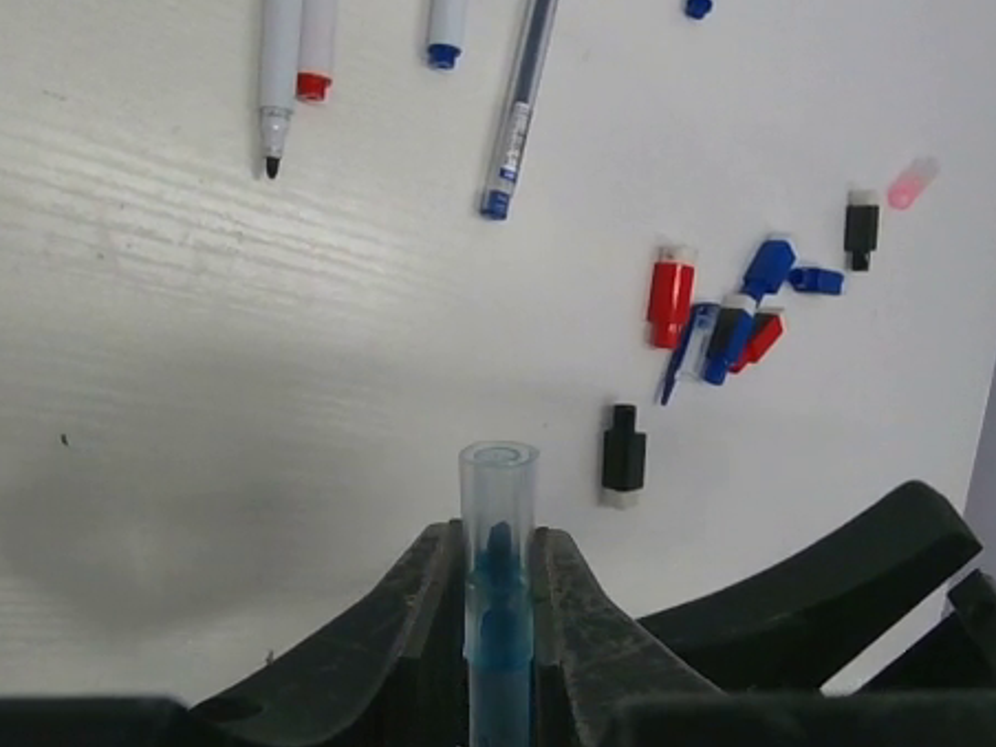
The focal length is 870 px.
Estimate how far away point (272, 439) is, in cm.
24.4
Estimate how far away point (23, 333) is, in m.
0.20
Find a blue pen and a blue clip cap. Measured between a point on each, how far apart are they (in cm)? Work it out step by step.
Blue pen: pixel (534, 23), depth ≈ 27.6 cm
Blue clip cap: pixel (774, 263), depth ≈ 38.1 cm
Difference in the image plane ≈ 11.9 cm
Depth difference = 38.1 - 27.6 = 10.5 cm
Distance = √(difference in the image plane² + depth difference²) = √(11.9² + 10.5²) = 15.9 cm
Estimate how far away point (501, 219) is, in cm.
28.0
